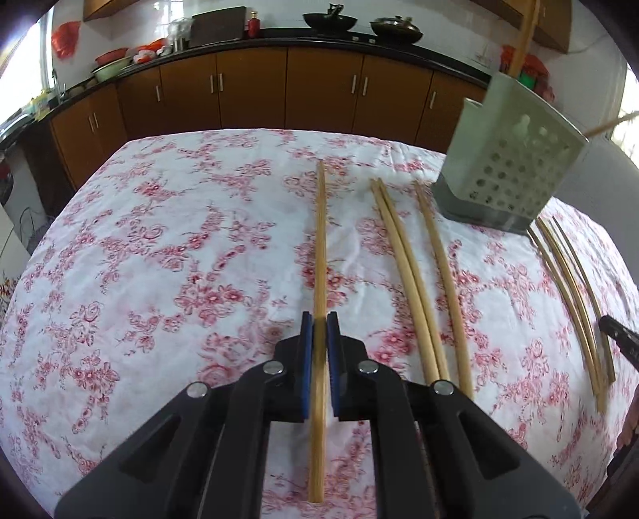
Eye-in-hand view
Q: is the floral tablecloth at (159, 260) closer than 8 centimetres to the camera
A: Nope.
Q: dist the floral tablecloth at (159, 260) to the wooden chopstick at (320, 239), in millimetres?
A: The distance is about 112 millimetres.
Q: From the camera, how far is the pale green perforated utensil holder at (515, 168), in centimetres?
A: Close to 14.6 centimetres.
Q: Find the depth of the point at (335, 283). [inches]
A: About 5.7 inches.
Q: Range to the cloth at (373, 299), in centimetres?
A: The camera is 14.0 centimetres from the cloth at (373, 299).
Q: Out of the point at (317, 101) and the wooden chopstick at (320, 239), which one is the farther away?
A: Farther: the point at (317, 101)
